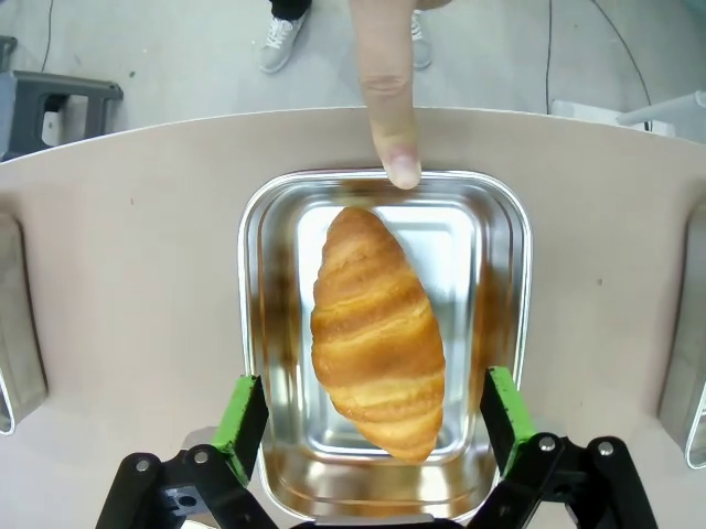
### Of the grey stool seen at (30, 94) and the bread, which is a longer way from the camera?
The grey stool

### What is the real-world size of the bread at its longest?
122mm

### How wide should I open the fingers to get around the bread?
63mm

